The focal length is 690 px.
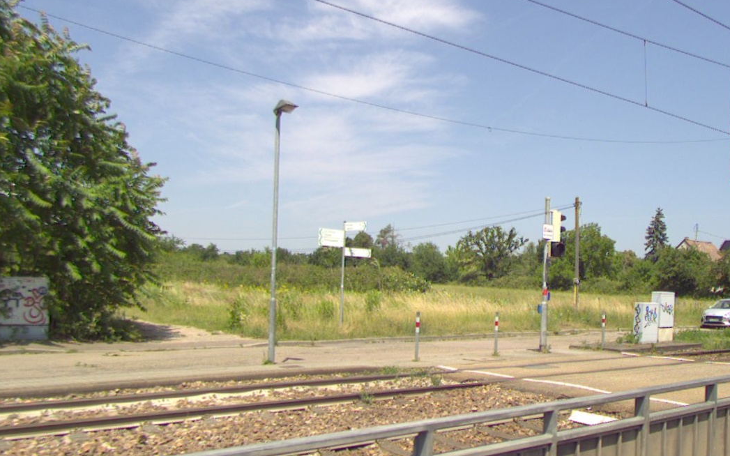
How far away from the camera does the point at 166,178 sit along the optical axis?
59.4 feet

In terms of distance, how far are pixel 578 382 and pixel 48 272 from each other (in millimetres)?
12907

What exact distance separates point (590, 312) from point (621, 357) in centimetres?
1390

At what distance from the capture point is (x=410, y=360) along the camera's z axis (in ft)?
45.5

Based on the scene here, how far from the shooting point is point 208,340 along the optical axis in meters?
19.3

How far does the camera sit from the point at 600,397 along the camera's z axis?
9564 millimetres

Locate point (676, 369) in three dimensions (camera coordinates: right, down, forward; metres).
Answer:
(6.04, 2.64, 12.78)

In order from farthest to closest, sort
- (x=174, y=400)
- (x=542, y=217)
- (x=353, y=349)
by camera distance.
(x=353, y=349)
(x=542, y=217)
(x=174, y=400)

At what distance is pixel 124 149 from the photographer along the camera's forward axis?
63.3 ft

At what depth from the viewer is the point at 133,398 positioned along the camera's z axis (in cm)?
933

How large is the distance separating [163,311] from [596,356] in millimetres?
16462

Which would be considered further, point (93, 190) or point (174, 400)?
point (93, 190)

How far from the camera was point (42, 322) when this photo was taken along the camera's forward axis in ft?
56.3

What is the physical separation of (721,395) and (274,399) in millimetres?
6635

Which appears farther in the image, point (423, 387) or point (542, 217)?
point (542, 217)

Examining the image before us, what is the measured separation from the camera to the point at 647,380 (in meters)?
11.1

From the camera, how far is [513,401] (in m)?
9.54

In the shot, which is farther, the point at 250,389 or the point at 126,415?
the point at 250,389

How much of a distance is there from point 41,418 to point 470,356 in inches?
362

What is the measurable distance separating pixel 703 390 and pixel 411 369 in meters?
5.04

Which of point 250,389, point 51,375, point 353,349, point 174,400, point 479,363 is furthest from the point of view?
point 353,349

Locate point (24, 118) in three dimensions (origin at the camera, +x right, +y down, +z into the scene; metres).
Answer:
(-8.57, -2.61, 18.67)

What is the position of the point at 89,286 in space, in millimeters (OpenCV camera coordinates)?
(-6873, 1452, 18008)
